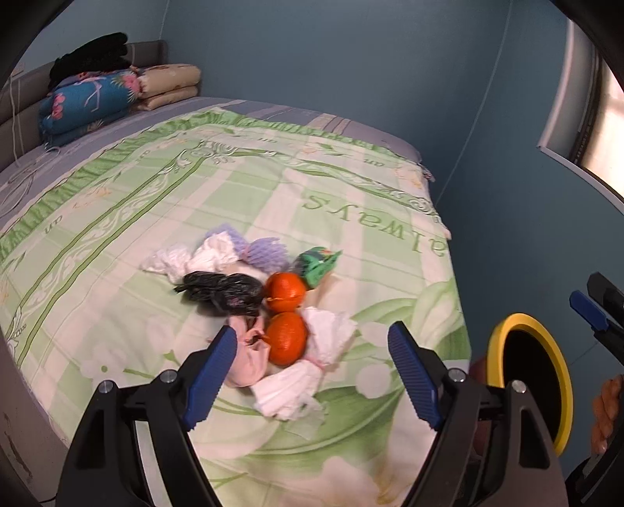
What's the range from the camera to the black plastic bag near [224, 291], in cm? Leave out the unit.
23.1
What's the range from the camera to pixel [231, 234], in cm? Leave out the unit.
35.3
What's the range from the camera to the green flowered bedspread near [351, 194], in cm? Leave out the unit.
54.1
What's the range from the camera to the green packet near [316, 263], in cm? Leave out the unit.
30.7
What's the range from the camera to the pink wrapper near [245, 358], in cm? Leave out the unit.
20.3
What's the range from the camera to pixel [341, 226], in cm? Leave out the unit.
45.5
